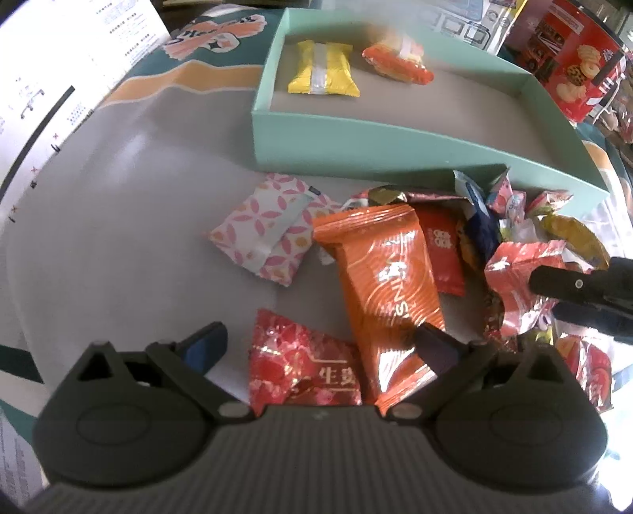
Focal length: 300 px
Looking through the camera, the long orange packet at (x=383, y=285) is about 0.14 m away.
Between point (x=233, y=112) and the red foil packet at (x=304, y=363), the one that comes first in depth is the red foil packet at (x=304, y=363).
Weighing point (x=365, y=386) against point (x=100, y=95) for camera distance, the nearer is point (x=365, y=386).
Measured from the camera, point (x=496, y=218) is 0.19 m away.
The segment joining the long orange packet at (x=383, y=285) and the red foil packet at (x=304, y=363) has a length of 0.05 m.
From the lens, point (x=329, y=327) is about 0.17 m away.
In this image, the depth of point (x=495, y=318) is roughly 0.17 m.
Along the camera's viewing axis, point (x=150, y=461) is 0.04 m out.
